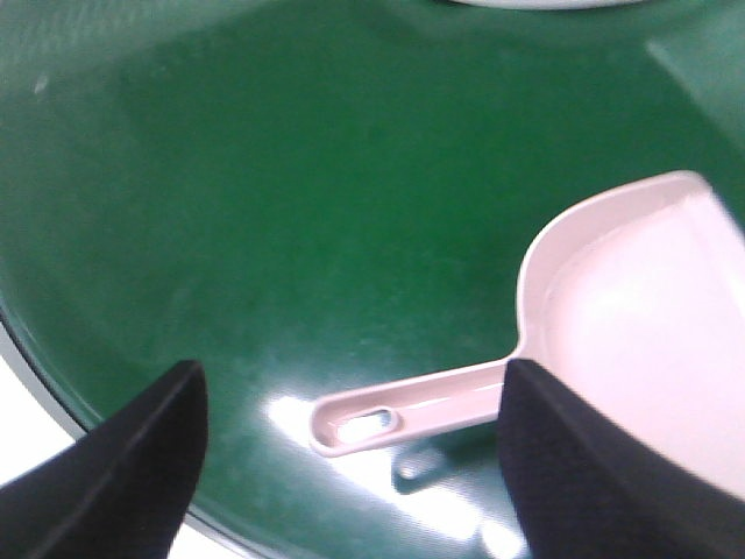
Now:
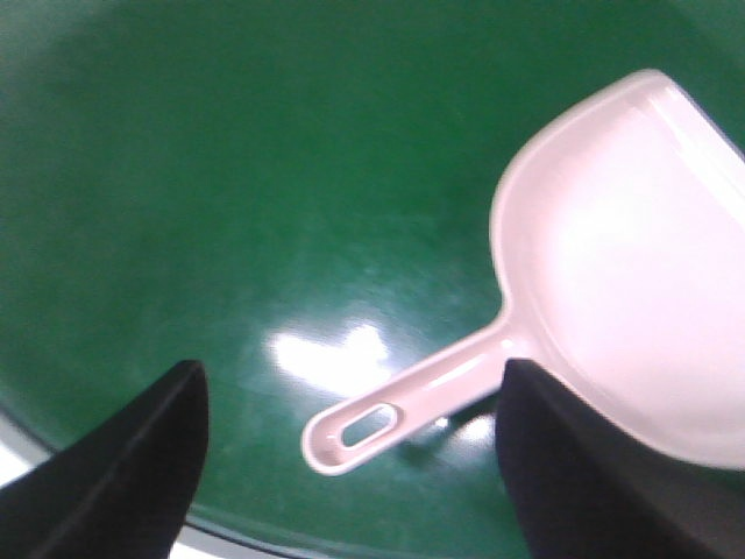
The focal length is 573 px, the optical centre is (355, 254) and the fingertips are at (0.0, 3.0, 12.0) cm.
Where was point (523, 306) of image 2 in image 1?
[536, 348]
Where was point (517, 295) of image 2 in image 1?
[532, 337]
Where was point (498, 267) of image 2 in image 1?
[520, 307]
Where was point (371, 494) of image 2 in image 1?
[352, 509]
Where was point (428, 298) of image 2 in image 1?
[445, 335]
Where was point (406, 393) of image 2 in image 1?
[410, 403]
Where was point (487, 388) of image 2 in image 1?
[489, 413]
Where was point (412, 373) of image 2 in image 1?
[419, 384]
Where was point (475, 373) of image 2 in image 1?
[480, 399]
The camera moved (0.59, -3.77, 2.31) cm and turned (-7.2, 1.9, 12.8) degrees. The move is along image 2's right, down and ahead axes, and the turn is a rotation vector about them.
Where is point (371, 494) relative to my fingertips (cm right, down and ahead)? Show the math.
Same point in image 1: (352, 509)
Lens distortion: small
With the camera's turn undone = (352, 509) rotated by (7.2, -1.9, -12.8) degrees = (380, 424)
Disparity in y = 424 − 494 = -70 px
Pixels from centre = 424 − 254 = 170 px
Depth = (focal length × move down − pixels from centre × move ahead) / disparity = (573 × (-3.77) − 170 × 2.31) / (-70) = (-2160.21 − 392.7) / (-70) = -2552.91 / (-70) = 36.5 cm
Right of the camera ≈ 1.1 cm
Down from the camera ≈ 15.1 cm
From the fingertips = (right, down, depth) − fingertips = (1.1, 15.1, 36.5) − (0.0, 3.0, 12.0) = (1.1, 12.1, 24.5) cm
Between the fingers? no
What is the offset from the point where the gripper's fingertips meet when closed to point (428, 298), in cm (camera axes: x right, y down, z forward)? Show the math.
Same point in image 1: (445, 335)
Lens distortion: small
With the camera's turn undone = (445, 335) rotated by (7.2, -1.9, -12.8) degrees = (433, 243)
Disparity in y = 243 − 298 = -55 px
Pixels from centre = 243 − 254 = -11 px
Depth = (focal length × move down − pixels from centre × move ahead) / disparity = (573 × (-3.77) − (-11) × 2.31) / (-55) = (-2160.21 − (-25.41)) / (-55) = -2134.8 / (-55) = 38.8 cm
Right of the camera = (x − centre x) × depth / focal length = (428 − 355) × 38.8 / 573 = 4.9 cm
Down from the camera = (y − centre y) × depth / focal length = (298 − 254) × 38.8 / 573 = 3.0 cm
From the fingertips = (right, down, depth) − fingertips = (4.9, 3.0, 38.8) − (0.0, 3.0, 12.0) = (4.9, 0.0, 26.8) cm
Between the fingers? no
